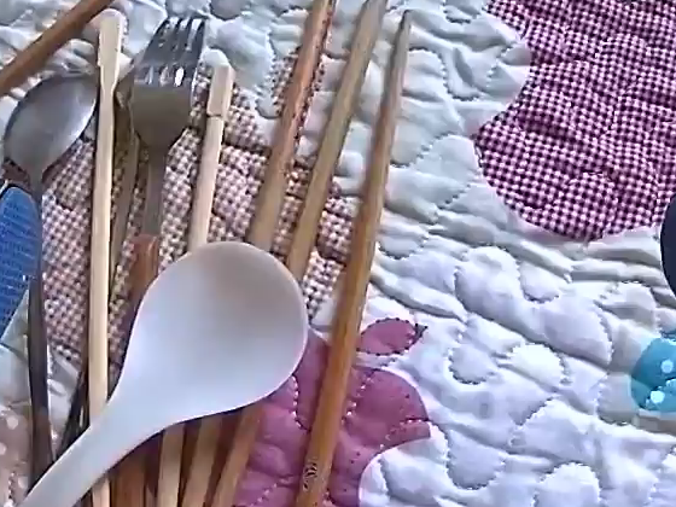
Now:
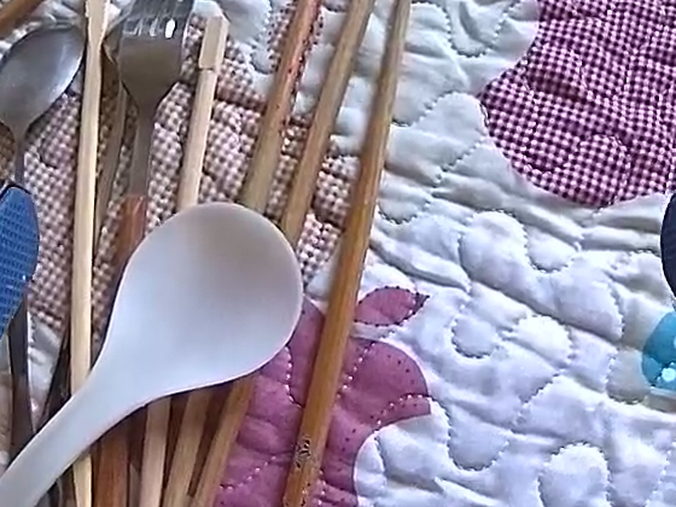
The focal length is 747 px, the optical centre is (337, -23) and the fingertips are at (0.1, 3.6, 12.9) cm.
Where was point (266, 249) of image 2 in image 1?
[272, 284]
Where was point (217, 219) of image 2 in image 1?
[226, 256]
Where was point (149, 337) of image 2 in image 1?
[161, 367]
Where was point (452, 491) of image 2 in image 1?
out of view
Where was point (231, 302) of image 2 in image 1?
[239, 334]
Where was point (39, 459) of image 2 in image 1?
[59, 484]
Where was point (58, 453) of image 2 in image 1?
[77, 478]
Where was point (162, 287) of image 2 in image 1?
[174, 321]
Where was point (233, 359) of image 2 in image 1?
[241, 387]
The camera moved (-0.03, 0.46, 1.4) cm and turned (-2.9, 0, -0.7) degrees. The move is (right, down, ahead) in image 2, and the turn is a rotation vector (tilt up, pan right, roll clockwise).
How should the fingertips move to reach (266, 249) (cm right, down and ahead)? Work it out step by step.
Same point in image 1: (272, 284)
Lens distortion: too large to triangulate
Depth by eye ≈ 19.7 cm
Right of the camera ≈ -2.0 cm
Down from the camera ≈ 7.5 cm
From the fingertips = (right, down, depth) - fingertips = (-2.0, 7.5, 19.7) - (0.1, 3.6, 12.9) = (-2.1, 3.9, 6.8) cm
Between the fingers? no
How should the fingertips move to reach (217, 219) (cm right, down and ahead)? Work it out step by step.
Same point in image 1: (226, 256)
Lens distortion: too large to triangulate
Depth by eye ≈ 20.3 cm
Right of the camera ≈ -3.4 cm
Down from the camera ≈ 6.9 cm
From the fingertips = (right, down, depth) - fingertips = (-3.4, 6.9, 20.3) - (0.1, 3.6, 12.9) = (-3.5, 3.3, 7.4) cm
Between the fingers? no
